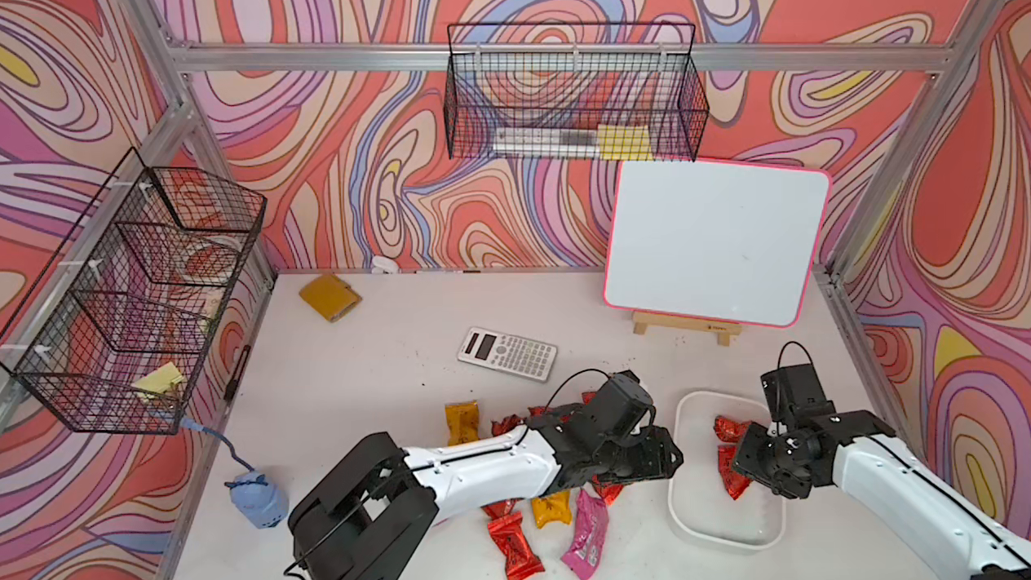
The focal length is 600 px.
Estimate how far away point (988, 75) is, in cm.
86.3
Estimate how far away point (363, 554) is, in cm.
47.2
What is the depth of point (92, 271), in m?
0.72
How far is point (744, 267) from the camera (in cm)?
104.6
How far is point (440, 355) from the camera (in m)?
1.09
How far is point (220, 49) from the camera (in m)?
0.91
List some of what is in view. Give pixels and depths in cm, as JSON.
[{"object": "wooden easel stand", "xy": [723, 329], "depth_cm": 106.6}, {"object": "yellow sticky note", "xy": [165, 375], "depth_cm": 73.4}, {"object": "pink framed whiteboard", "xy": [699, 238], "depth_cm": 103.2}, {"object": "yellow box in basket", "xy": [617, 142], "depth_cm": 83.6}, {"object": "yellow sponge pad", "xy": [328, 293], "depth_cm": 118.1}, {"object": "white calculator", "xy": [524, 356], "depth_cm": 107.3}]
